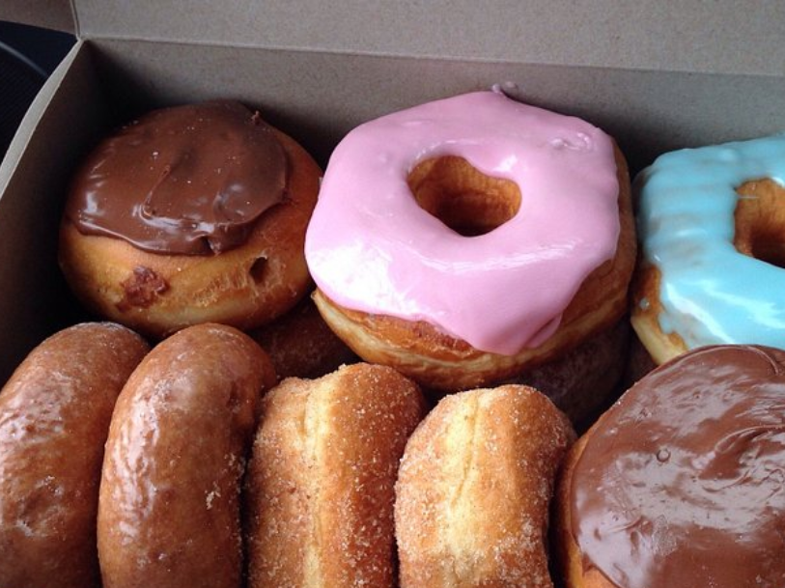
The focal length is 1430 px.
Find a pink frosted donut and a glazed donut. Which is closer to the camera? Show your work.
Pink frosted donut: pixel (471, 238), depth ~ 42.9 cm
Glazed donut: pixel (728, 508), depth ~ 34.7 cm
Comparison: 34.7 < 42.9
Answer: glazed donut
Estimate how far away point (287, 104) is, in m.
0.473
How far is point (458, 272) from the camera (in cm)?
40.3
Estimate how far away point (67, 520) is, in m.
0.363
